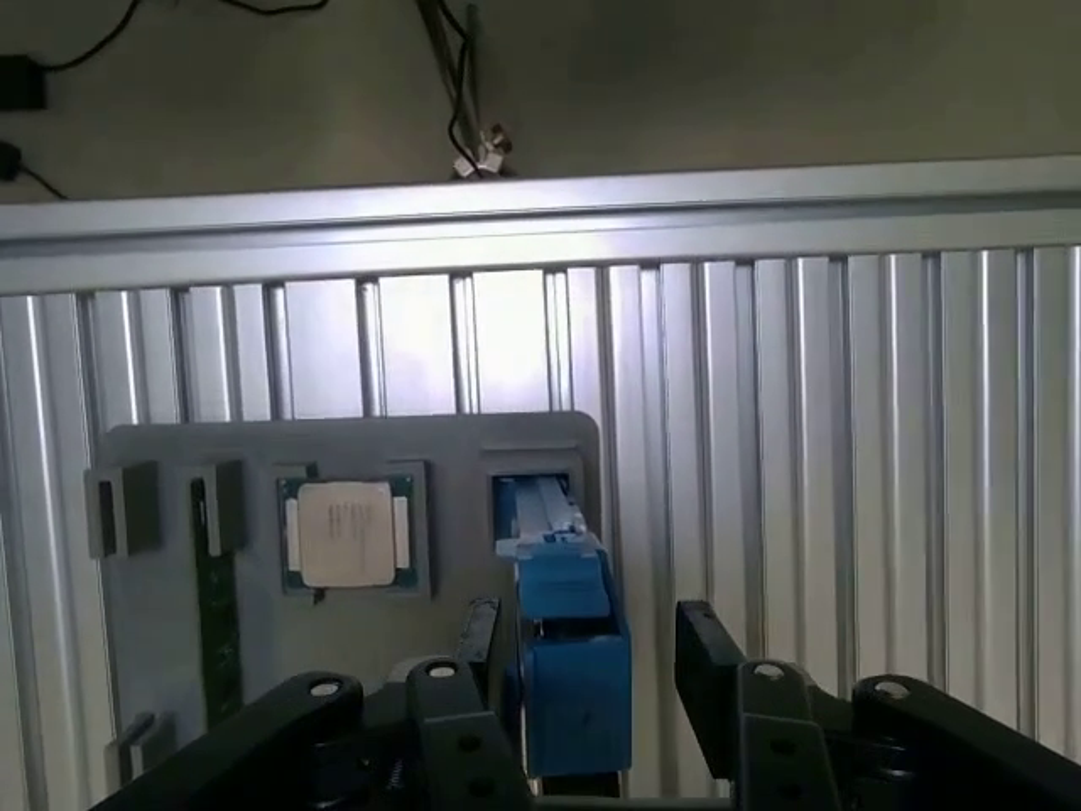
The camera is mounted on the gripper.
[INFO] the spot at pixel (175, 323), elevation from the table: 0.0 inches.
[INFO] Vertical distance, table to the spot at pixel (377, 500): 0.8 inches.
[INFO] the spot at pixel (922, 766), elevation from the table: 7.5 inches.
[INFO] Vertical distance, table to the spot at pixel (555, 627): 6.1 inches.
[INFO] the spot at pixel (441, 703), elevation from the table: 7.3 inches.
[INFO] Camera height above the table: 11.0 inches.
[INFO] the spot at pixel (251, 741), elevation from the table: 7.7 inches.
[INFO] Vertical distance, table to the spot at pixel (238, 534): 0.6 inches.
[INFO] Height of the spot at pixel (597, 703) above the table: 6.3 inches.
